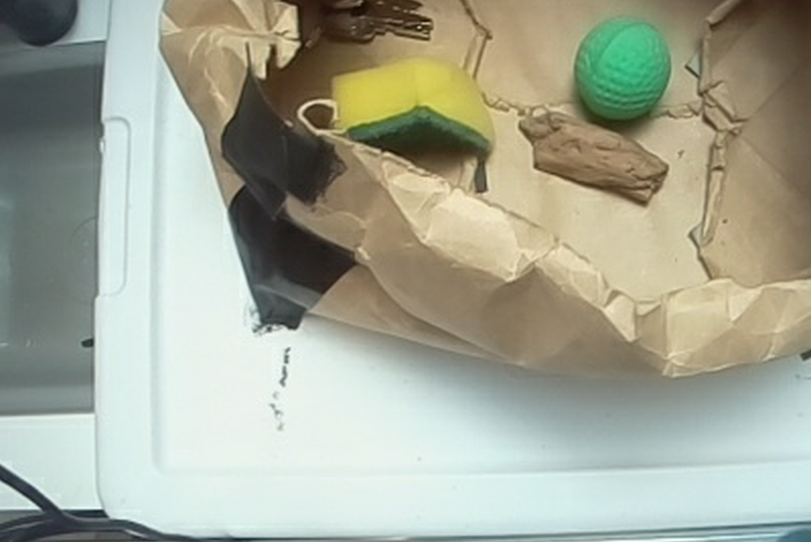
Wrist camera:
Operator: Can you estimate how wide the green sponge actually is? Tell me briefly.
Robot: Measured across, the green sponge comes to 36 mm.
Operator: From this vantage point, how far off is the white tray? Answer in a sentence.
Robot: The distance from the camera to the white tray comes out to 290 mm.
